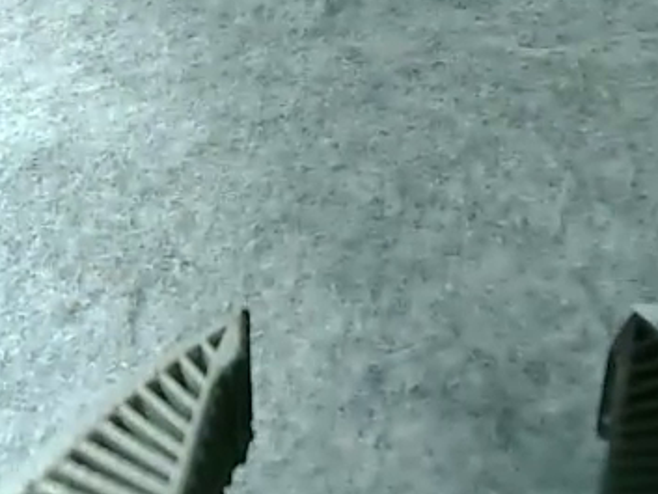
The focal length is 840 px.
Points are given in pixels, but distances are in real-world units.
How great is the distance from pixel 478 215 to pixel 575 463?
62mm

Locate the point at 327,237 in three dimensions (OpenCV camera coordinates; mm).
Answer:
(0, -2, 213)

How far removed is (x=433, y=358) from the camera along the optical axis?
7.50 inches

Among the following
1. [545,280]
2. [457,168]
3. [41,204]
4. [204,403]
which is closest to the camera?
[204,403]

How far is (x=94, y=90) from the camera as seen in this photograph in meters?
0.264

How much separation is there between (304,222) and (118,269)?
5.3 cm

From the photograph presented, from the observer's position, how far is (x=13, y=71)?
27.9 centimetres

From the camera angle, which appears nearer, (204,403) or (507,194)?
(204,403)

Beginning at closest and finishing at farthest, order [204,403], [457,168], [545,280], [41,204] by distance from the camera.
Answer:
[204,403]
[545,280]
[457,168]
[41,204]

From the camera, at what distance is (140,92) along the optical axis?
25.7 cm

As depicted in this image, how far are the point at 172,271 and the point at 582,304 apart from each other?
10.4cm

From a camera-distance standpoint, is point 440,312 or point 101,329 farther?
point 101,329

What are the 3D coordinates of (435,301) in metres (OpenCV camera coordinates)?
(0.025, 0.013, 0.197)

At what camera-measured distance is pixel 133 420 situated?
9.6 centimetres

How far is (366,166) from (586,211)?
0.057 meters

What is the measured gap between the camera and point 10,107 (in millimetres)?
271

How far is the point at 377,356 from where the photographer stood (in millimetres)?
195

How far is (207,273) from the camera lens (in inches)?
8.62

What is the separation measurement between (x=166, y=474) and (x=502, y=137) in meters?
0.147

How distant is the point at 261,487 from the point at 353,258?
0.057 m

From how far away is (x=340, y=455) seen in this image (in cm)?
18.7

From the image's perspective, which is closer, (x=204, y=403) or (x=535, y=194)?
(x=204, y=403)

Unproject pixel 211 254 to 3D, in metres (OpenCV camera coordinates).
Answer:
(-0.031, 0.002, 0.221)
